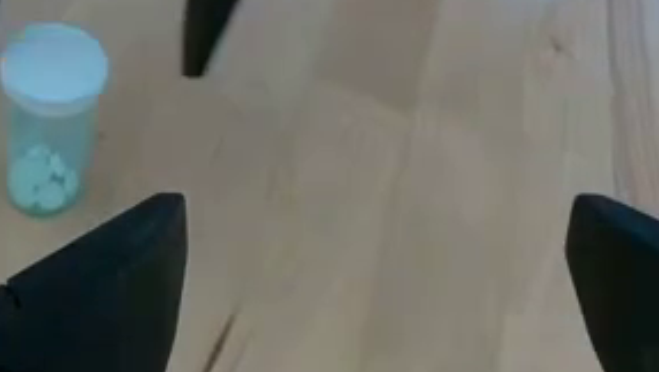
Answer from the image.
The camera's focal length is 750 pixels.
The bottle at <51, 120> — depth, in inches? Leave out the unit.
7.3
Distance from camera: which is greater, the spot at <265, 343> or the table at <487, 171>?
table at <487, 171>
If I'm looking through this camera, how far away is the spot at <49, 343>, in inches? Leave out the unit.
2.6
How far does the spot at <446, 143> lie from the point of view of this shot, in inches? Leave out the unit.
12.0
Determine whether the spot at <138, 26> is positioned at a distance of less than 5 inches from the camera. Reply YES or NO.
NO.
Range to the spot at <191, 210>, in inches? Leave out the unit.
9.7
